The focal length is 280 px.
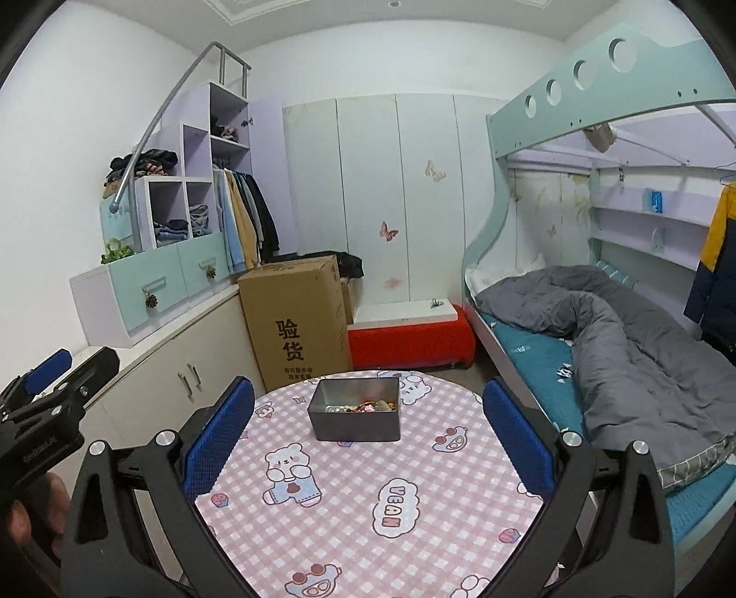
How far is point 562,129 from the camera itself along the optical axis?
78.7 centimetres

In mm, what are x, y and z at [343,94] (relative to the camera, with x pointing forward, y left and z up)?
(1556, 162, 1389)

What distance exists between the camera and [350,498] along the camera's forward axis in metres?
0.318

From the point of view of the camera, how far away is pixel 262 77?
59.07 inches

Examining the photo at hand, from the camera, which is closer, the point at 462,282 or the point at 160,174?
the point at 160,174

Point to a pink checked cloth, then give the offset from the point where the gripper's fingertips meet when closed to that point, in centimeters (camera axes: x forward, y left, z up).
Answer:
[368, 506], offset (17.3, -0.1, -23.7)

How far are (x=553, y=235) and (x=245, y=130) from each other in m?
2.313

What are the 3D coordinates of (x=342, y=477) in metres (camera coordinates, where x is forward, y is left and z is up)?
(0.356, 0.036, -0.260)

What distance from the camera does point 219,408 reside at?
0.080 metres

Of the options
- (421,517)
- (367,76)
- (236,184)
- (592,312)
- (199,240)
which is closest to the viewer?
(421,517)

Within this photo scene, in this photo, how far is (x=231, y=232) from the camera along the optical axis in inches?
52.22

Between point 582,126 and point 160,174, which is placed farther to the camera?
point 160,174

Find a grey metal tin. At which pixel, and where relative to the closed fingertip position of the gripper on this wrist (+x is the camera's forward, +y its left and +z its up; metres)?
(355, 415), offset (0.277, 0.019, -0.139)

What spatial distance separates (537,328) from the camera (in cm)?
119.3

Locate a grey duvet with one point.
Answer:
(621, 331)

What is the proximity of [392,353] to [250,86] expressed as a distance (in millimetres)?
2163

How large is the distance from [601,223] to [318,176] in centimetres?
213.6

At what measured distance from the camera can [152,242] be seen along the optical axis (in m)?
0.837

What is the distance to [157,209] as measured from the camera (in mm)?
1024

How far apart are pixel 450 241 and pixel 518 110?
98.3 cm
